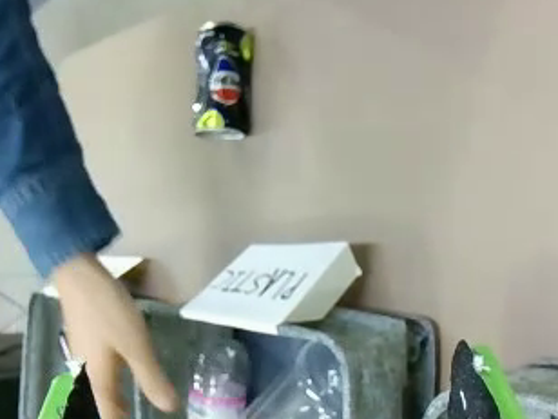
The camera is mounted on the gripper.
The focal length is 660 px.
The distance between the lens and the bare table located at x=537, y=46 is 43 cm.
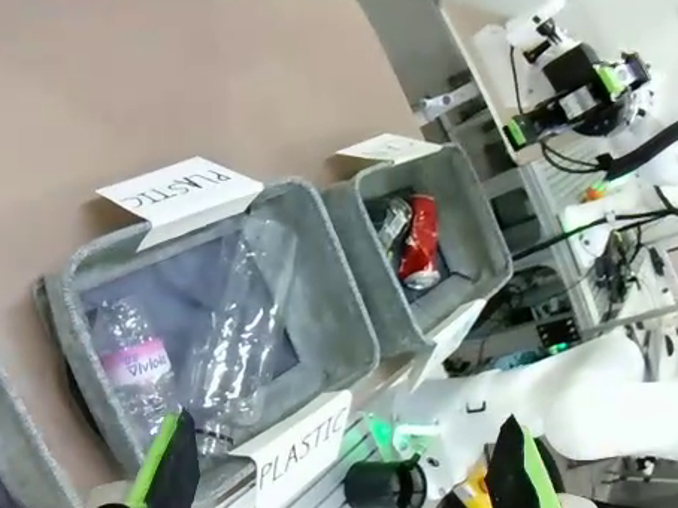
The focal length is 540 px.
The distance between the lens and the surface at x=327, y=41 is 83 cm.
